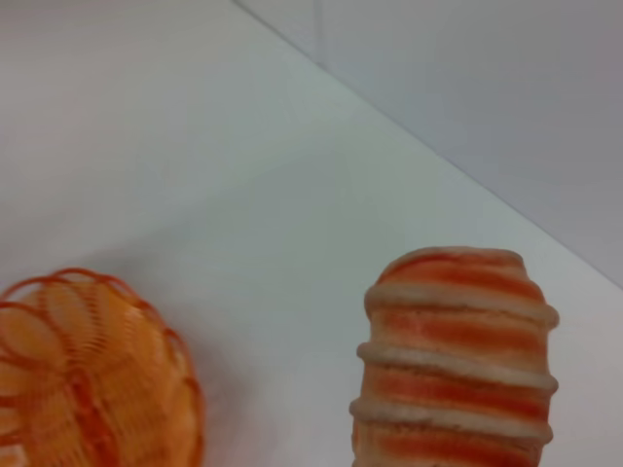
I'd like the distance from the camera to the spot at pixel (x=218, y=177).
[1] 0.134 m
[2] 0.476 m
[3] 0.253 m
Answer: [2] 0.476 m
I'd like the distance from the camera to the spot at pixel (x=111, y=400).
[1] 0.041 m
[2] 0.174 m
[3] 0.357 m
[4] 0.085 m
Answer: [3] 0.357 m
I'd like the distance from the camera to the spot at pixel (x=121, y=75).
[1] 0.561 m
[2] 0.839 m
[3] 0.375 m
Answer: [1] 0.561 m
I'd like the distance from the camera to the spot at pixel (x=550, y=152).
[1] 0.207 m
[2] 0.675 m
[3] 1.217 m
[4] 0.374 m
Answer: [4] 0.374 m
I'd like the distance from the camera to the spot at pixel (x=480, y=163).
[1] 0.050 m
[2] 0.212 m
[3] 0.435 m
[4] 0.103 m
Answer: [3] 0.435 m
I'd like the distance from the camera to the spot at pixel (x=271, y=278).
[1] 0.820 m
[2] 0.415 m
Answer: [2] 0.415 m
